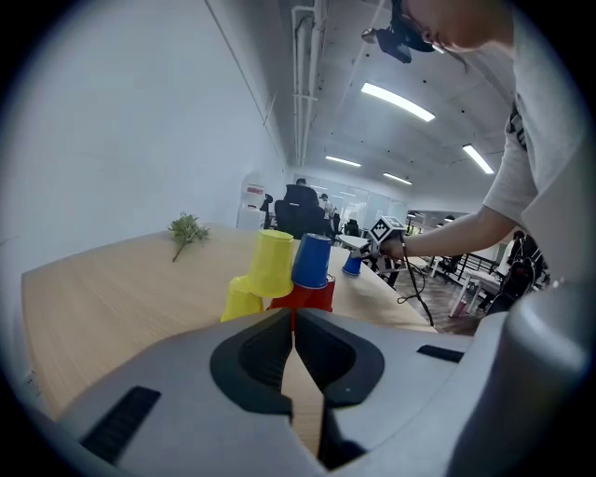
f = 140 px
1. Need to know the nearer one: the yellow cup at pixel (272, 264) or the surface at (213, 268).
The closer one is the yellow cup at pixel (272, 264).
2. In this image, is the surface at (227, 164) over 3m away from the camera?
Nope
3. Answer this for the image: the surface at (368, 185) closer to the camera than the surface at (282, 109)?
Nope
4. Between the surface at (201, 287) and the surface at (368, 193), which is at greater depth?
The surface at (368, 193) is the more distant one.
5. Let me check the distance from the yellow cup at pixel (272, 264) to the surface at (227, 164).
~1.36m
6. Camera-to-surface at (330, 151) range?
4.49m, roughly.
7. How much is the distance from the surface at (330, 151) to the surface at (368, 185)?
That's roughly 1.92m.
